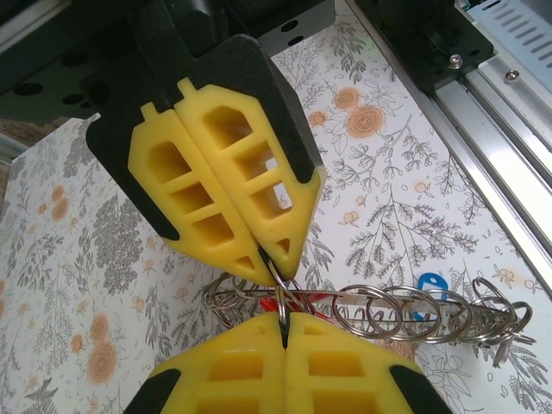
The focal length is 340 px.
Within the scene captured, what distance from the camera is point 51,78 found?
0.086 metres

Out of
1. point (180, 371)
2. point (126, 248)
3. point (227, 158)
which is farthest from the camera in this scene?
point (126, 248)

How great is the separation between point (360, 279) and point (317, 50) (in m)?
0.292

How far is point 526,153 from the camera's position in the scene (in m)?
0.273

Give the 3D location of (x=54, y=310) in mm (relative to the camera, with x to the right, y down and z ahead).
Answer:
(-308, 142, 457)

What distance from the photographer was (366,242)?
302mm

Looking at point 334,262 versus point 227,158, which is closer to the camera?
point 227,158

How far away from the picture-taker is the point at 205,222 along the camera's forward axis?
3.98 inches

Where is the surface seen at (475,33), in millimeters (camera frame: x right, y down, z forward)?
(192, -170, 324)

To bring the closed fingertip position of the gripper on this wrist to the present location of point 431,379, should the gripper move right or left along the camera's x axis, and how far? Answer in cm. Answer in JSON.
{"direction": "right", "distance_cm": 2.5}

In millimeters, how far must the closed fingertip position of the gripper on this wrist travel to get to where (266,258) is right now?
21

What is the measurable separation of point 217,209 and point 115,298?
38.7 centimetres

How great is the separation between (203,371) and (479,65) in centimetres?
36.7

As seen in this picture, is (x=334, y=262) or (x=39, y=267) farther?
(x=39, y=267)

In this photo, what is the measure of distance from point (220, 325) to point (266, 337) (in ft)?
0.922

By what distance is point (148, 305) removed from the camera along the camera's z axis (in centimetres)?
38.7

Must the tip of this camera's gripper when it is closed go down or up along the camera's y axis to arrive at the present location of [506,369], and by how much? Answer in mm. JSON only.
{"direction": "down", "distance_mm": 76}

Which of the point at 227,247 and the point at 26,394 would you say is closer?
the point at 227,247

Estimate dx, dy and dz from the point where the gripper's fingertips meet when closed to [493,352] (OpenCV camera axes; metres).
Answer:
(0.149, 0.067, 0.140)

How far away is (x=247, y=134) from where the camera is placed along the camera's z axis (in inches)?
3.85

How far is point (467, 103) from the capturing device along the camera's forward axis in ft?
1.023

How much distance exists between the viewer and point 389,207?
30.6 centimetres

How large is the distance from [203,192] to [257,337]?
0.151 ft

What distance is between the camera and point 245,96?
0.080 m

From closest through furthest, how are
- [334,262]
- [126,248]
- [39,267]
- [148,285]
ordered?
[334,262]
[148,285]
[126,248]
[39,267]

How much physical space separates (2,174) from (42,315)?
1.333 ft

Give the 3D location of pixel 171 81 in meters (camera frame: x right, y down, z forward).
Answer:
(-0.026, -0.030, 0.080)
